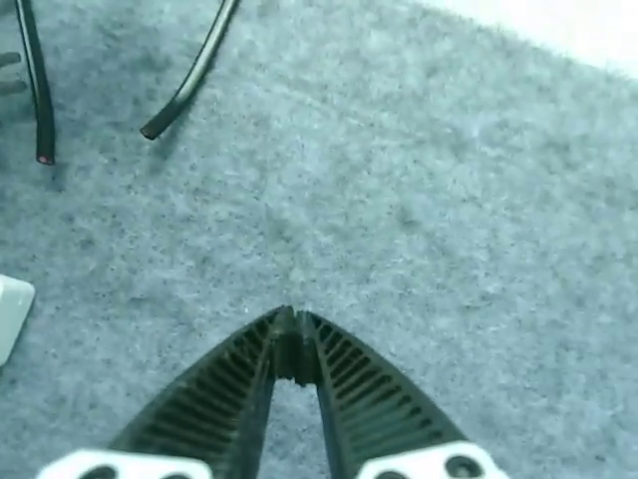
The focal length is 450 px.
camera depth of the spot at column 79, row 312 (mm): 154
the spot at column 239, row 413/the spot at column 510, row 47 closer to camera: spot at column 239, row 413
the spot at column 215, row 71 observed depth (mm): 170
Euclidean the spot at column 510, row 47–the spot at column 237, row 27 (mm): 108
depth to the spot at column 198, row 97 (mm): 168
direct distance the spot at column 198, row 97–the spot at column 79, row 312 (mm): 87
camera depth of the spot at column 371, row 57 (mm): 175
